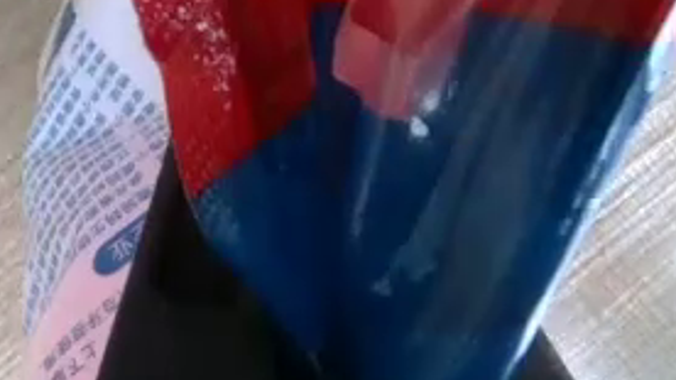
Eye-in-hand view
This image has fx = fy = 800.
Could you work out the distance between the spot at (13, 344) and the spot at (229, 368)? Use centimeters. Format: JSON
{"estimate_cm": 14.8}
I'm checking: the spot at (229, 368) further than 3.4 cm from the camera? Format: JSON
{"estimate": true}
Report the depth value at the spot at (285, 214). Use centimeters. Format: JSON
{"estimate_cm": 7.4}
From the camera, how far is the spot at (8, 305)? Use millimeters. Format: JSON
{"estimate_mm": 197}
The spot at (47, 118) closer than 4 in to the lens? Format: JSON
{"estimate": false}
